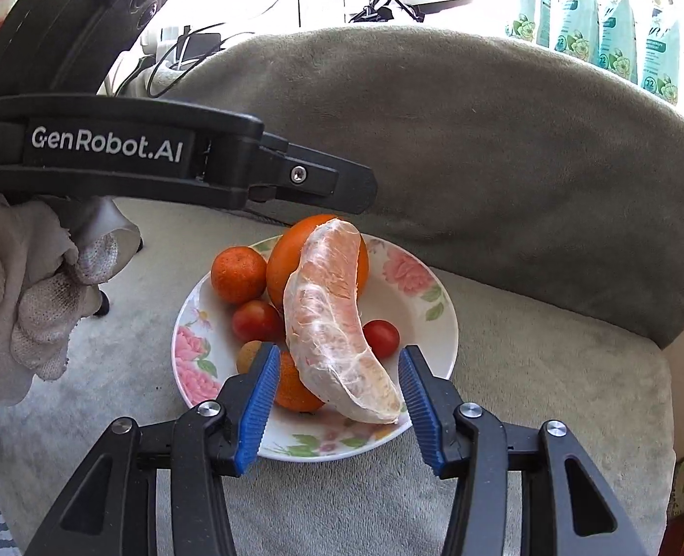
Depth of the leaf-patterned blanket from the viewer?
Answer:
There isn't a leaf-patterned blanket in this view.
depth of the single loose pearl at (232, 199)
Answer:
I'd need a view that shows the single loose pearl, and this one doesn't.
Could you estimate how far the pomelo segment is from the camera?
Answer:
139 mm
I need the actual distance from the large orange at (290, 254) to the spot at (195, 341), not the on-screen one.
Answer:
84 mm
